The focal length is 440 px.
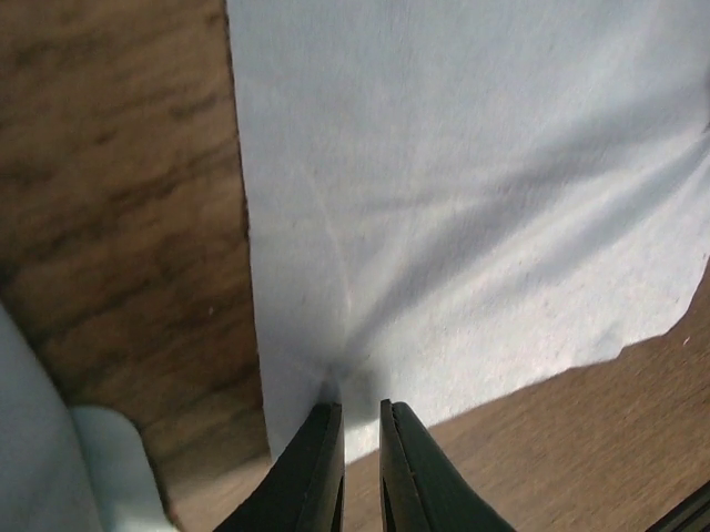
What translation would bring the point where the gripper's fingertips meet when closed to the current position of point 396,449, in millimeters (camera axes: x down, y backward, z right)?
(-5, 23, 6)

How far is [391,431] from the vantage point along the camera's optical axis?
0.259 feet

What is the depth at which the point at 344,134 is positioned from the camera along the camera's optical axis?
0.073 meters

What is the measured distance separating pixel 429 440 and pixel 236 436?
0.040m

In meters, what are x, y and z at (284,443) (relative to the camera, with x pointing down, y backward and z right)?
(0.038, -0.094, -0.016)

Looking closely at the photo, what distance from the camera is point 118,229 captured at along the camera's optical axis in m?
0.064

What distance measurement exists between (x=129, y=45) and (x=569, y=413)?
149mm

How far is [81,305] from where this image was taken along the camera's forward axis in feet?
0.217

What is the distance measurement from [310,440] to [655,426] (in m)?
0.163

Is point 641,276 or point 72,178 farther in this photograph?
point 641,276

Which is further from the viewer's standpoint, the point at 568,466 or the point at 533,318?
the point at 568,466

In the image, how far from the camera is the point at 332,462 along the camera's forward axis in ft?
0.243

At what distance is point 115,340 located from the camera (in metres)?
0.070

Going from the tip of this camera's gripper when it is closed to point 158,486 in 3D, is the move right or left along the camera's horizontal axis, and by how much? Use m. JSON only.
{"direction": "left", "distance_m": 0.040}

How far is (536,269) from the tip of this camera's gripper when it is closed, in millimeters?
56

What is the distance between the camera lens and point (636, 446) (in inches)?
6.72

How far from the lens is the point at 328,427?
0.261ft

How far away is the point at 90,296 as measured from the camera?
0.066 meters

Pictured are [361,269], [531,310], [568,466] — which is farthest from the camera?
[568,466]

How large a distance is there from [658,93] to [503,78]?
47 mm

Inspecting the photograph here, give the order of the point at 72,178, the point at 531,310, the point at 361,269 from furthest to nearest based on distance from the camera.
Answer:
1. the point at 531,310
2. the point at 361,269
3. the point at 72,178

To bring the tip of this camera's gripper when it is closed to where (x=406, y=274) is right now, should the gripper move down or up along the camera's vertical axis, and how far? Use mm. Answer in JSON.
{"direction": "up", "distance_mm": 34}

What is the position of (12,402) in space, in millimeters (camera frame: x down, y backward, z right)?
(19, -62, -50)

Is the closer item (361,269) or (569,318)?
(361,269)

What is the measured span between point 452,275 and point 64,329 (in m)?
0.072

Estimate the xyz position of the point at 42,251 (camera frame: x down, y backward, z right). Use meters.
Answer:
(-0.003, -0.061, -0.045)

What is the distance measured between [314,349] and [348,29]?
0.058 meters
